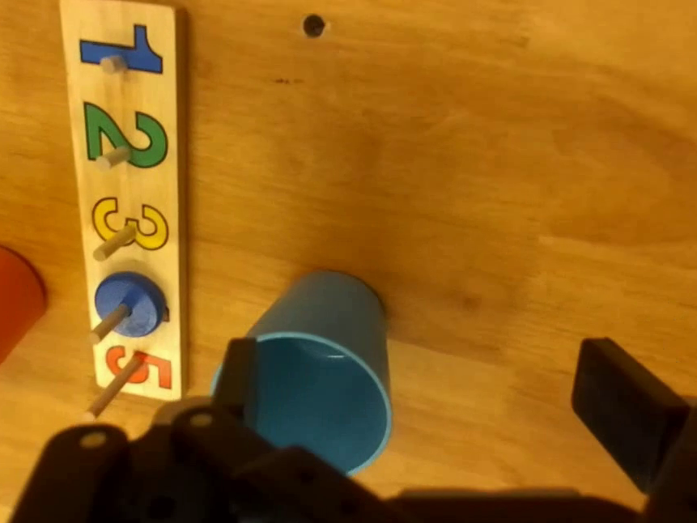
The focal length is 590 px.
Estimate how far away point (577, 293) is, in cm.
28.6
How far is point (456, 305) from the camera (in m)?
0.302
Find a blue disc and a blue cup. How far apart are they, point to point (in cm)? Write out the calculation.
Blue disc: pixel (128, 288), depth ≈ 31.3 cm
Blue cup: pixel (322, 410), depth ≈ 27.8 cm
Difference across the image ≈ 11.7 cm
Depth difference = 31.3 − 27.8 = 3.5 cm
Total distance = √(difference across the image² + depth difference²) = √(11.7² + 3.5²) = 12.2 cm
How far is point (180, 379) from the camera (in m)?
0.349
